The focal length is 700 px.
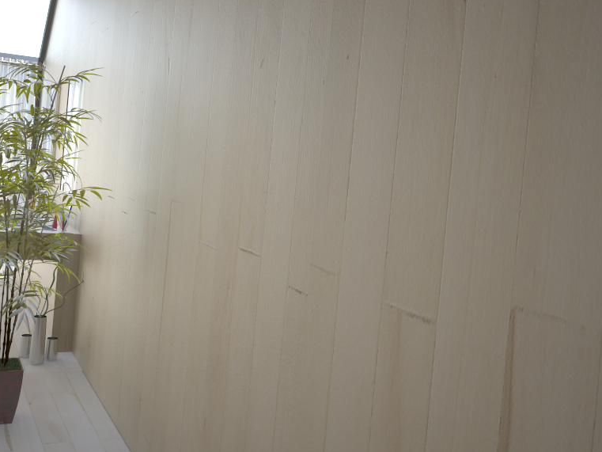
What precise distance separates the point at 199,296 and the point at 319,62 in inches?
42.3

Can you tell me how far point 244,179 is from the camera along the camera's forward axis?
87.9 inches

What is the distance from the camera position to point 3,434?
10.7 ft

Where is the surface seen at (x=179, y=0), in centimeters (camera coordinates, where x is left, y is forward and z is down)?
(52, 292, -97)

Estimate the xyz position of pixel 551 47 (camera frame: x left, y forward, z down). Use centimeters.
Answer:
(-41, 115, -29)

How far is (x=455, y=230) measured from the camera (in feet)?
4.44

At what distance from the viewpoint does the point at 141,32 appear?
11.3 ft

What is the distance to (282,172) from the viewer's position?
200 centimetres

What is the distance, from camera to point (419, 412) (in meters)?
1.43

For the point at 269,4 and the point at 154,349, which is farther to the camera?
the point at 154,349

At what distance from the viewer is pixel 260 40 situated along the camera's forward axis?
2165mm

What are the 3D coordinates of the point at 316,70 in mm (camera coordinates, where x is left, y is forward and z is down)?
(-40, 1847, -414)

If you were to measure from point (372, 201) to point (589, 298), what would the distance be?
0.60m

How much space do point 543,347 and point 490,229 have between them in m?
0.22

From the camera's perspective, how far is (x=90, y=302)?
4166 mm

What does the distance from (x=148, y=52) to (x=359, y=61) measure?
6.34ft

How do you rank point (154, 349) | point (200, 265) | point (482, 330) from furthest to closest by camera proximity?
1. point (154, 349)
2. point (200, 265)
3. point (482, 330)

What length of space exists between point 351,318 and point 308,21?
813 mm

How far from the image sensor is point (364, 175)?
1629mm

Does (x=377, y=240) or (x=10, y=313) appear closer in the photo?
(x=377, y=240)

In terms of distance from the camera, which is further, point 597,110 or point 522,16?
point 522,16

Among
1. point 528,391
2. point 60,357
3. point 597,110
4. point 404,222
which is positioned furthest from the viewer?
point 60,357

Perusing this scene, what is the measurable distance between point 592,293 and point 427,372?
43 cm
